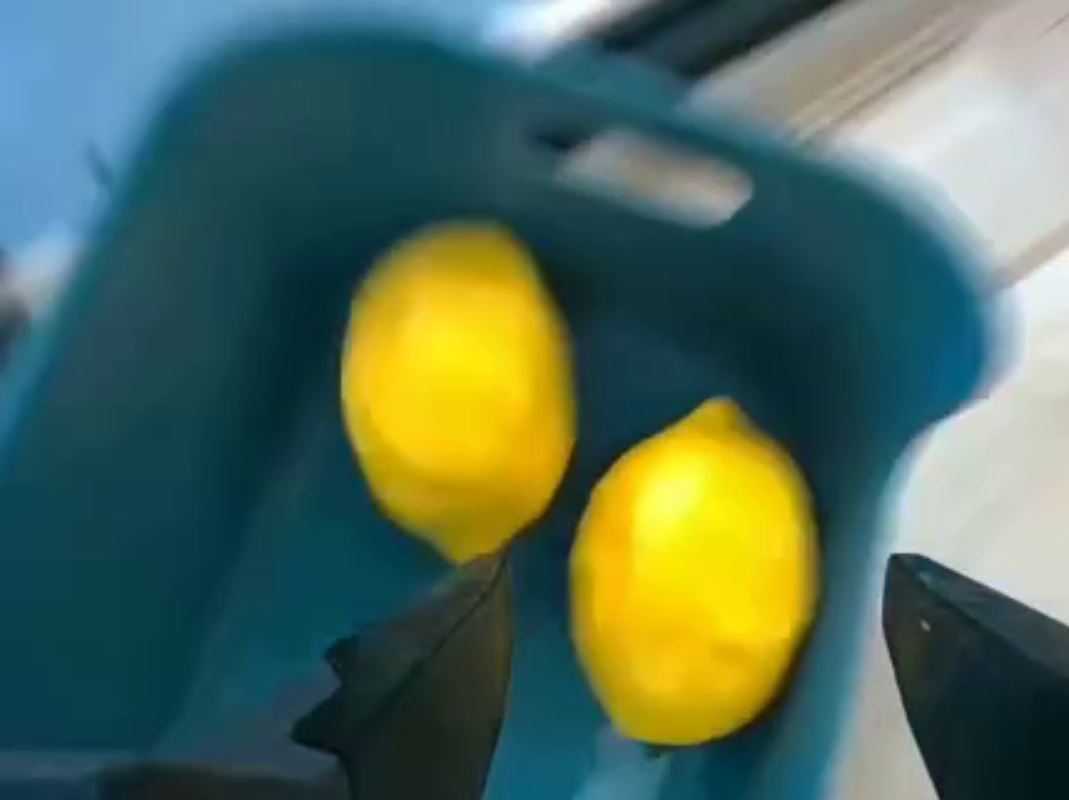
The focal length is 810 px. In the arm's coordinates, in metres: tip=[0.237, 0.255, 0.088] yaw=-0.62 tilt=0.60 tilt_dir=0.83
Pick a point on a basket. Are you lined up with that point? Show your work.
Basket: at (135, 502)
Going straight down, the gripper lands at: (673, 613)
Gap right in the picture: about -0.101 m
Gap up in the picture: about 0.020 m
Picture right, in the arm's axes = (cos(yaw), sin(yaw)) = (cos(-0.62), sin(-0.62)) = (0.814, -0.581)
Picture up, in the arm's axes = (-sin(yaw), cos(yaw)) = (0.581, 0.814)
Move = gap right * picture right + gap up * picture up = -0.101 * (0.814, -0.581) + 0.020 * (0.581, 0.814) = (-0.071, 0.075) m
New position = tip + move = (0.237, 0.255) + (-0.071, 0.075) = (0.166, 0.330) m
Length of the move = sqrt((-0.071)^2 + 0.075^2) = 0.103 m
Lined up (within 0.02 m)? 0.103 >= 0.02, so no
